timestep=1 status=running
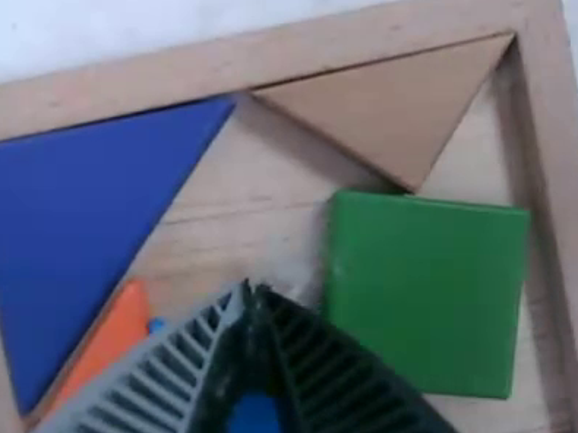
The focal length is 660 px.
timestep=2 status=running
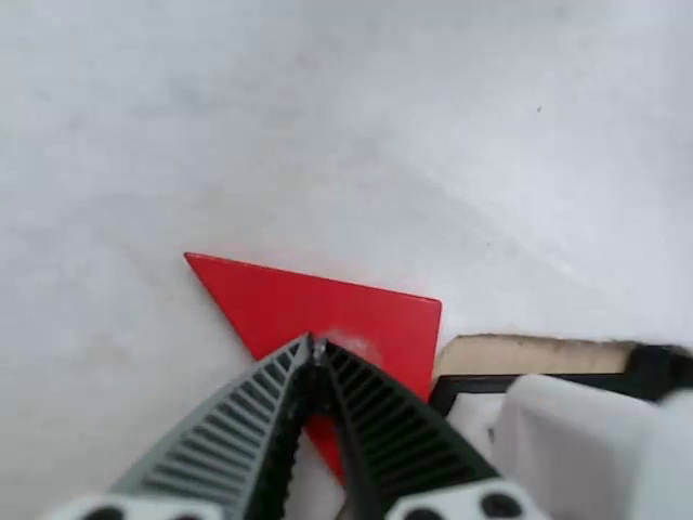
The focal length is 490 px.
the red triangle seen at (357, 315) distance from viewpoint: 0.127 metres
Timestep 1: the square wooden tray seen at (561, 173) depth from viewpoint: 0.111 metres
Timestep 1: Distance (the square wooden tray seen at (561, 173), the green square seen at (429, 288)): 0.029 metres
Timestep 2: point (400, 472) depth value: 0.087 metres
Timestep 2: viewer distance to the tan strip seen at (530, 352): 0.140 metres
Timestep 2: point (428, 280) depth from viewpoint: 0.133 metres
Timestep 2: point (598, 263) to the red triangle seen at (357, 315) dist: 0.072 metres
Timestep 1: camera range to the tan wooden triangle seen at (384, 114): 0.106 metres
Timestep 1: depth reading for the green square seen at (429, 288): 0.111 metres
